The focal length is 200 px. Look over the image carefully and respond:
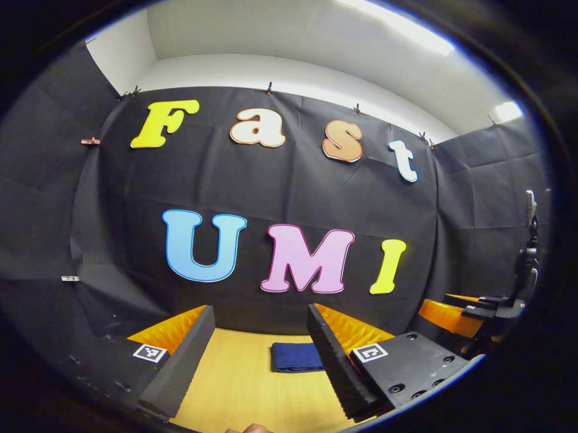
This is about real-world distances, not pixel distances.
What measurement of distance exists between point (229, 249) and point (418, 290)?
39.26 inches

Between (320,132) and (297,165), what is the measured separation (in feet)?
0.781

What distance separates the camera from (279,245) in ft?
2.380

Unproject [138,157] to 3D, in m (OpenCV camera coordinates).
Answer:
(-0.672, -0.312, 0.639)

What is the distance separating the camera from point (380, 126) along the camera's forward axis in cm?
86.2

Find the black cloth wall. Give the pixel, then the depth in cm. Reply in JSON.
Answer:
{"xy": [263, 198], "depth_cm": 72.6}

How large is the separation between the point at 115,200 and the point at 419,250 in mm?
1527

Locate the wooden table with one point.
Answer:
[238,385]

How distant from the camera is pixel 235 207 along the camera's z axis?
70.8 cm

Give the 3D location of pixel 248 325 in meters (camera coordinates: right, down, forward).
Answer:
(-0.159, 0.541, 0.700)

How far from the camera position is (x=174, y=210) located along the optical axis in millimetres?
667

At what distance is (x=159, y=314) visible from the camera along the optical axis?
2.122 feet

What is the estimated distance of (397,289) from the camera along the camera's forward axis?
78.5 centimetres

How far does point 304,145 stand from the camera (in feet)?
2.483

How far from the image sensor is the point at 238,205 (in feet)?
2.329

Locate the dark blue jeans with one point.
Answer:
(297, 356)

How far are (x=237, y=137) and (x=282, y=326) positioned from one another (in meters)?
0.933
